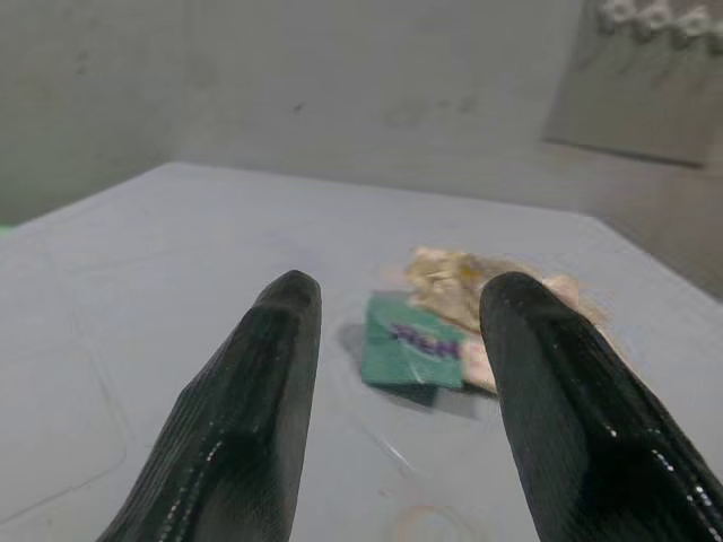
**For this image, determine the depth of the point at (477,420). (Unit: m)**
0.281m

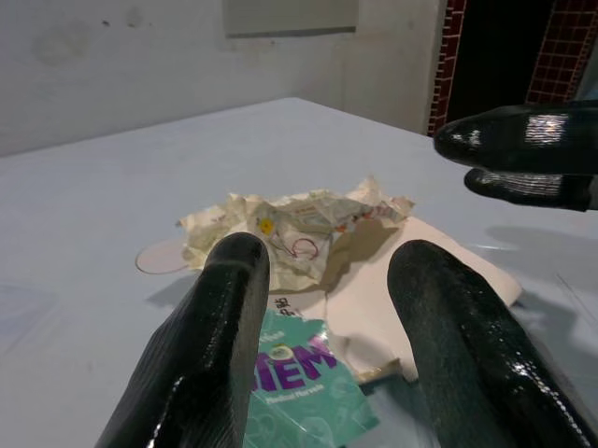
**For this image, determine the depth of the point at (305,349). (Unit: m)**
0.188m

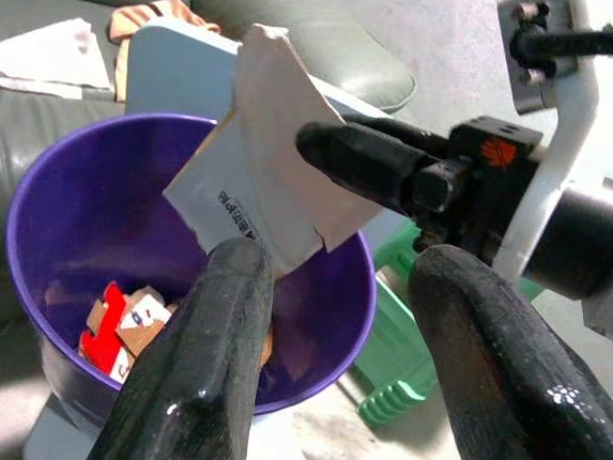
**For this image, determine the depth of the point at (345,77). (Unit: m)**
0.765m

